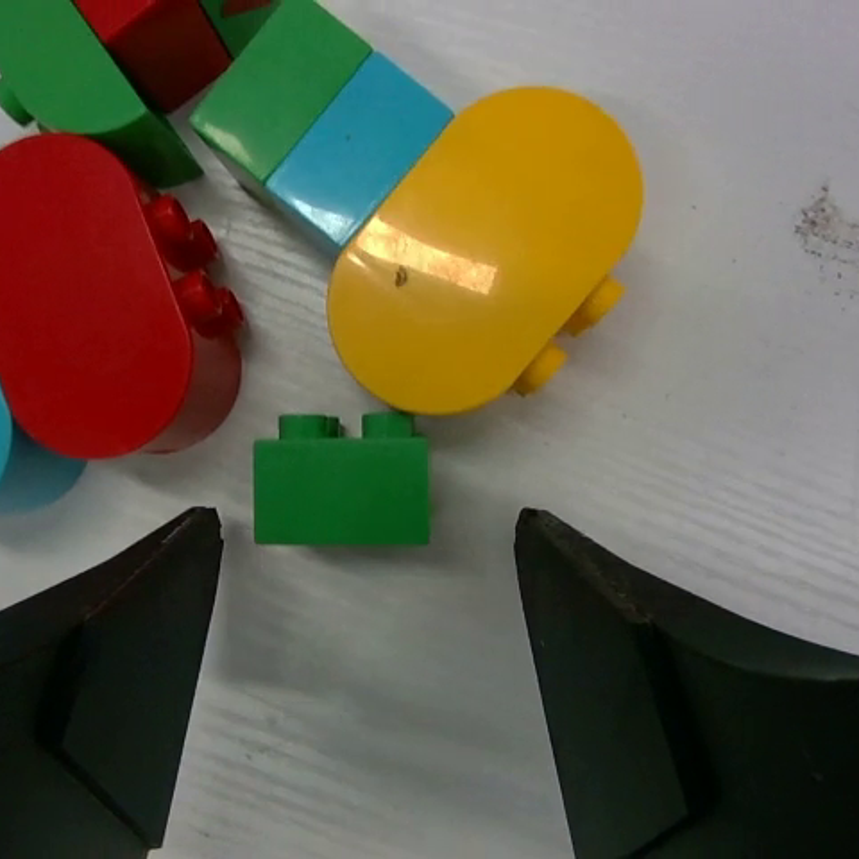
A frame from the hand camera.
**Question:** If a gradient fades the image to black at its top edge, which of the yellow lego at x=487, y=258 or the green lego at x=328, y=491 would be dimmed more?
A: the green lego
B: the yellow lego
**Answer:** B

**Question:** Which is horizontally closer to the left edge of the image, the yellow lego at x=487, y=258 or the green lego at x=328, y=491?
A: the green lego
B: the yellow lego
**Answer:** A

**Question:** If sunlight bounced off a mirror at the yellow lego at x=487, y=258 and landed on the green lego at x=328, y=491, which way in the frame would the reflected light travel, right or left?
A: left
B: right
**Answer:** A

